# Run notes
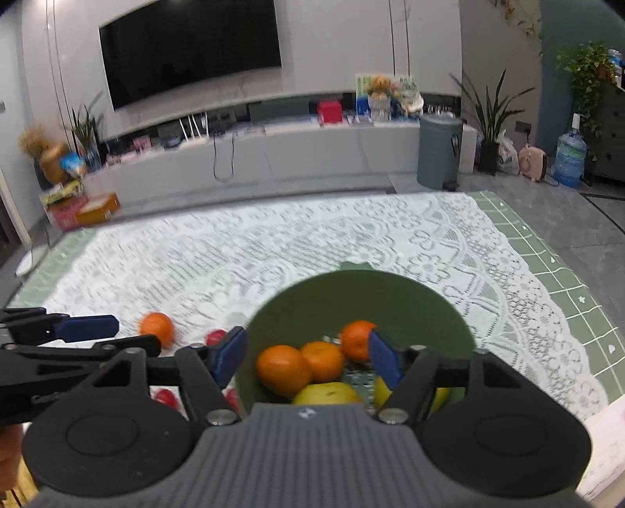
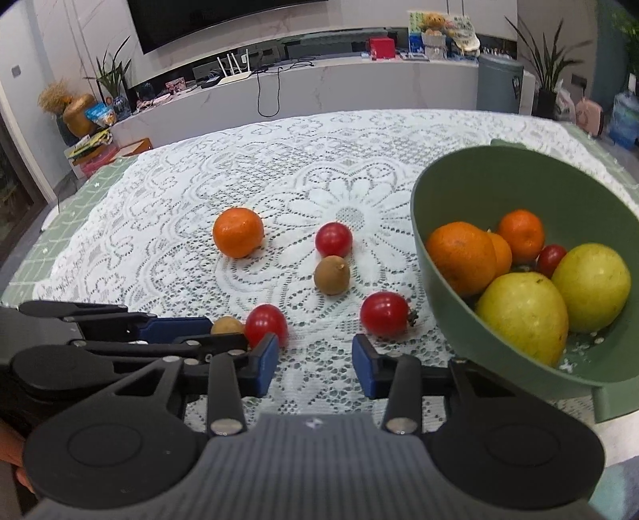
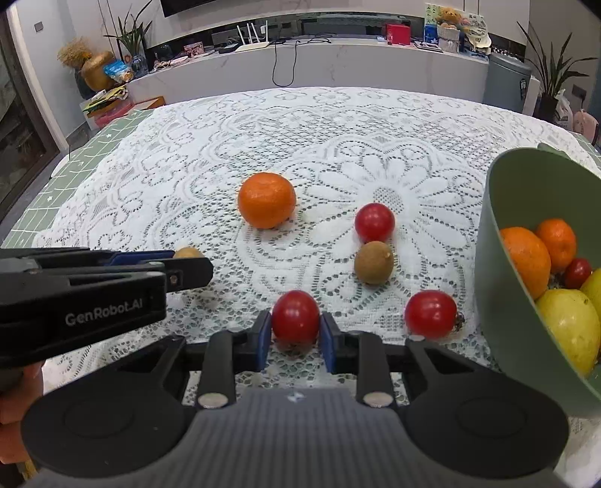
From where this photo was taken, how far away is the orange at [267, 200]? Roughly 20.6 cm.
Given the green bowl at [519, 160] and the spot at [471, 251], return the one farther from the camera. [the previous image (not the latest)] The green bowl at [519, 160].
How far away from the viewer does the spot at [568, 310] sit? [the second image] Roughly 14.6 cm.
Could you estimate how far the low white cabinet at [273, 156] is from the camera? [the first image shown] Roughly 166.2 cm.
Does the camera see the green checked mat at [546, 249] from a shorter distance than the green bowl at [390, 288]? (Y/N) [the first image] N.
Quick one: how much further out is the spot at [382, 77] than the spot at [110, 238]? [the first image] Roughly 95.0 cm.
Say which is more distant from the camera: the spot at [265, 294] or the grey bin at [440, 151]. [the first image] The grey bin at [440, 151].
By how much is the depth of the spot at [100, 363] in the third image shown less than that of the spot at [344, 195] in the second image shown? 14.0 cm.
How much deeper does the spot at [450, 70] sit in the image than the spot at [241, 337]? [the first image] Roughly 135.2 cm.
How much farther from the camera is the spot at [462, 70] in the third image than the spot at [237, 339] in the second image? 95.5 cm.
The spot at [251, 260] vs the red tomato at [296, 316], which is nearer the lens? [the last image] The red tomato at [296, 316].
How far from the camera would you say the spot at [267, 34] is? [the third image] Roughly 137.3 cm.
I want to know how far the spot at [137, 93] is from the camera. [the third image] Roughly 160.6 cm.
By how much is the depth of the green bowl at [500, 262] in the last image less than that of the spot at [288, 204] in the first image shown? 49.4 cm.
